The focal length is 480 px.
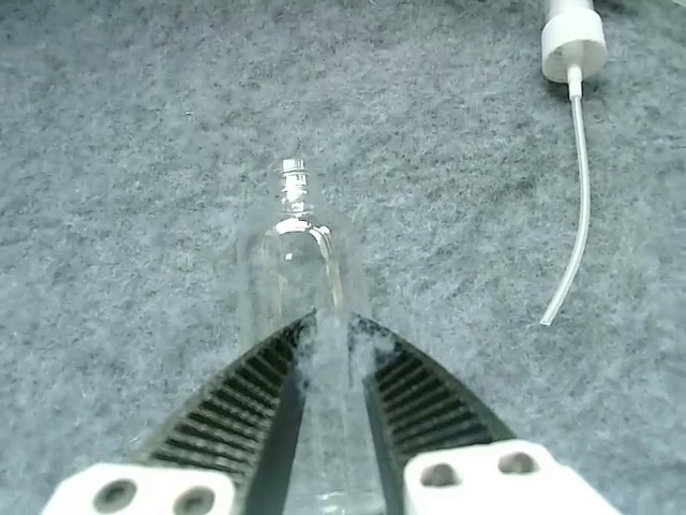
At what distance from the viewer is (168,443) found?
0.09 m

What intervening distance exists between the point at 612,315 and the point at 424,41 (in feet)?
0.45

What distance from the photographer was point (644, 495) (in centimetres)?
14.8

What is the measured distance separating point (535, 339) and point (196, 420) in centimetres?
11.9

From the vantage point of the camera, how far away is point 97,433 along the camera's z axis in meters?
0.17

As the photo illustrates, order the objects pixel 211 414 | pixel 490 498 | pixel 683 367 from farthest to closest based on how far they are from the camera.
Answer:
1. pixel 683 367
2. pixel 211 414
3. pixel 490 498

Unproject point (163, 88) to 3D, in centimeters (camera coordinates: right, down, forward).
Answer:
(-8.1, -7.6, 21.8)

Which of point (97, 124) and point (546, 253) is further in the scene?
point (97, 124)

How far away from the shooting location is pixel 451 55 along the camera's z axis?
0.684 ft

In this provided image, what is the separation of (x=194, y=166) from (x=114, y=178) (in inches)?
1.37

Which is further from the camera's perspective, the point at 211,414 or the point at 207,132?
the point at 207,132

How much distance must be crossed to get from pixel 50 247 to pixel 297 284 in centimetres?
10.5

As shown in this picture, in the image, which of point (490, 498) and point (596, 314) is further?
point (596, 314)

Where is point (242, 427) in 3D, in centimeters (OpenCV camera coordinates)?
(-1.9, 3.2, 9.2)

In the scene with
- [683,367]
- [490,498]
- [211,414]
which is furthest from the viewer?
[683,367]

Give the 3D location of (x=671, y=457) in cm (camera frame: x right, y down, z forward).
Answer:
(10.2, 6.2, 15.0)

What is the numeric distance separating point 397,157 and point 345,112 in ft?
0.10

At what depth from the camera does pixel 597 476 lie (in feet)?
0.49

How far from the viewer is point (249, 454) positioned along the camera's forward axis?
0.09 meters

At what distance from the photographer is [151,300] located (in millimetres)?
185

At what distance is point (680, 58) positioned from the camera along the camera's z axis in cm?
19.7

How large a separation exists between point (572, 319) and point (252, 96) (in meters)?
0.16

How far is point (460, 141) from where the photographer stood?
0.19m
